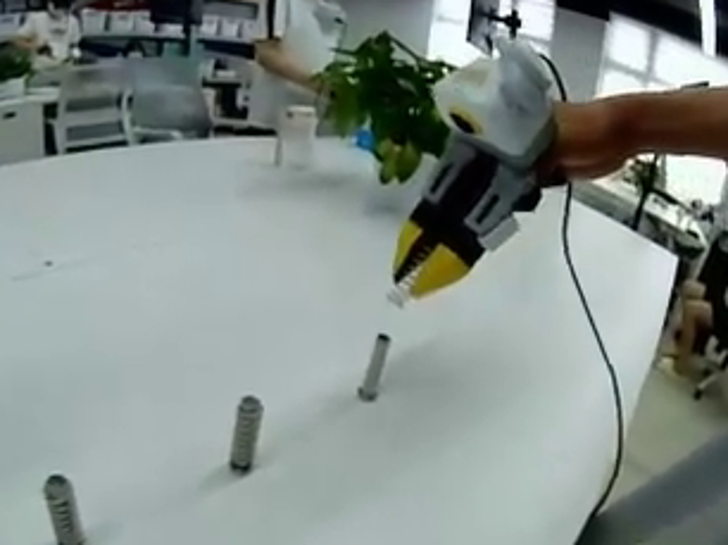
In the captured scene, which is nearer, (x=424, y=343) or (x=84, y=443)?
(x=84, y=443)

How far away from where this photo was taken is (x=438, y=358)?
50.5 centimetres

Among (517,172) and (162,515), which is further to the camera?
(517,172)

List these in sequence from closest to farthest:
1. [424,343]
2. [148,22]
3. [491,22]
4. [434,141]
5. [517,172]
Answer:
1. [517,172]
2. [424,343]
3. [434,141]
4. [491,22]
5. [148,22]

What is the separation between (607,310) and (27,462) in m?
0.84

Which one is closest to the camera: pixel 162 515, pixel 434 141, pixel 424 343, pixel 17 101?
pixel 162 515

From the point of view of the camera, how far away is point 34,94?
258.6 cm

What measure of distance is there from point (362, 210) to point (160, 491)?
71.1cm

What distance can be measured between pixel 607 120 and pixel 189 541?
0.42m

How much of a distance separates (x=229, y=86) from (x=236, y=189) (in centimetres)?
472.4

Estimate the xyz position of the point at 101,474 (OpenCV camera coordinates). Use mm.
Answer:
(-164, 126, 269)

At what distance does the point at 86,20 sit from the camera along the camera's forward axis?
4524 mm

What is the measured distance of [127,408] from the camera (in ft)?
1.09

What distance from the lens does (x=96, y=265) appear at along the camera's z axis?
0.53m

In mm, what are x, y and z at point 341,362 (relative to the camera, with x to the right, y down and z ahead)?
(-20, 82, 454)

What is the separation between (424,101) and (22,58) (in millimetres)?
3188

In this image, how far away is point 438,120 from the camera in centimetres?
84.7

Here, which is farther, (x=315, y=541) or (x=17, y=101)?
(x=17, y=101)

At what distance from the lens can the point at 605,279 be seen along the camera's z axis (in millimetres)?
968

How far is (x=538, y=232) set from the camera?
1.15 metres

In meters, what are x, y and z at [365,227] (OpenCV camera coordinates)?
(0.004, -0.074, 0.836)

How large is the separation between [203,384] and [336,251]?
0.36 meters

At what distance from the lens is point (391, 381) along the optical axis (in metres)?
0.45
